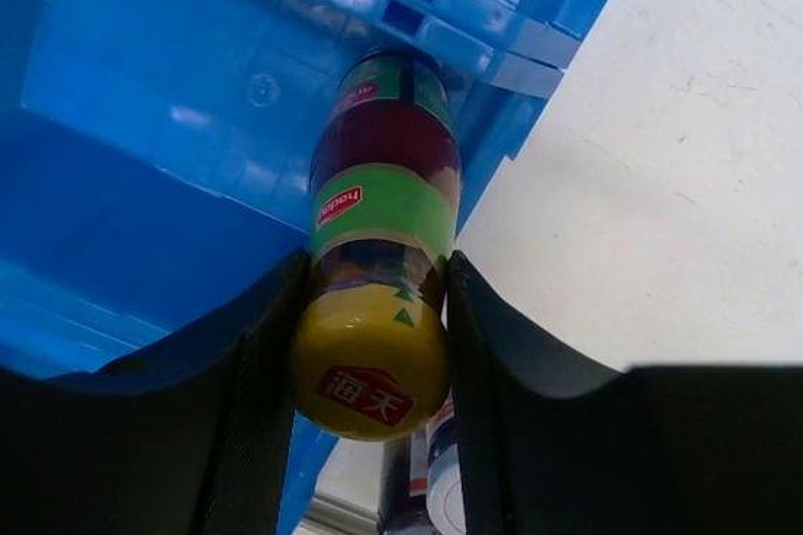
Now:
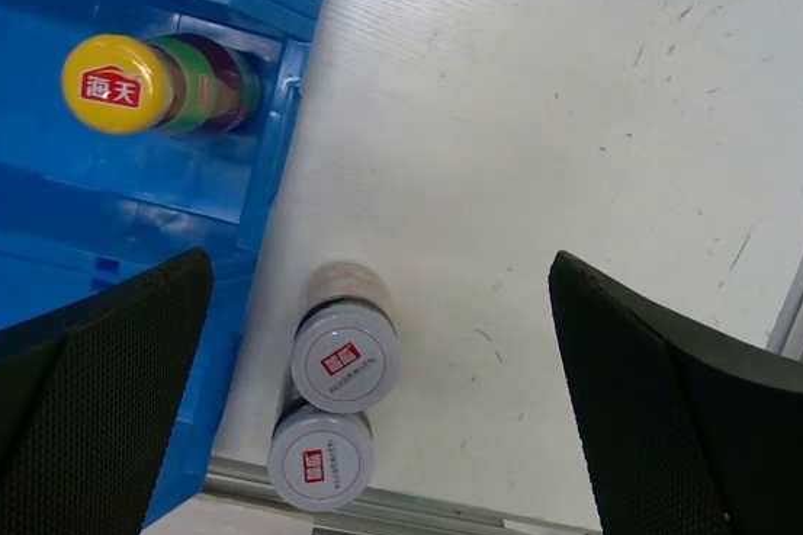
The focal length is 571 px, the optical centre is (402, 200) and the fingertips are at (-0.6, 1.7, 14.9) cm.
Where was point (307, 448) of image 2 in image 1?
out of view
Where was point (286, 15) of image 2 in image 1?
[536, 73]
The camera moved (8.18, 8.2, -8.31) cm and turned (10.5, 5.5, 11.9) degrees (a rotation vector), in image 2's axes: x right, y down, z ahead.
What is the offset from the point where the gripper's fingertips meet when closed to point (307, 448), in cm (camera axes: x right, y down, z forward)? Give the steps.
In image 1: out of view, so can't triangulate
Depth by eye: about 32.2 cm
Right of the camera = (x - centre x) * depth / focal length = (307 - 402) * 32.2 / 571 = -5.4 cm
Down from the camera = (y - centre y) * depth / focal length = (448 - 200) * 32.2 / 571 = 14.0 cm
From the fingertips = (right, down, depth) - fingertips = (-5.4, 14.0, 32.2) - (-0.6, 1.7, 14.9) = (-4.8, 12.3, 17.3) cm
Between the fingers? no
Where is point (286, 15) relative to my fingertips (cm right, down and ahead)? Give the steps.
In image 1: (536, 73)
Lens distortion: small
With the camera's turn undone = (536, 73) rotated by (-10.5, -5.5, -11.9) degrees = (460, 162)
Disparity in x = 460 - 286 = 174 px
Pixels from centre = 460 - 402 = 58 px
Depth = (focal length * move right - pixels from centre * move ahead) / disparity = (571 * 8.18 - 58 * (-8.31)) / 174 = (4670.78 - (-481.98)) / 174 = 5152.76 / 174 = 29.6 cm
Right of the camera = (x - centre x) * depth / focal length = (286 - 402) * 29.6 / 571 = -6.0 cm
Down from the camera = (y - centre y) * depth / focal length = (15 - 200) * 29.6 / 571 = -9.6 cm
From the fingertips = (right, down, depth) - fingertips = (-6.0, -9.6, 29.6) - (-0.6, 1.7, 14.9) = (-5.4, -11.3, 14.7) cm
Between the fingers? no
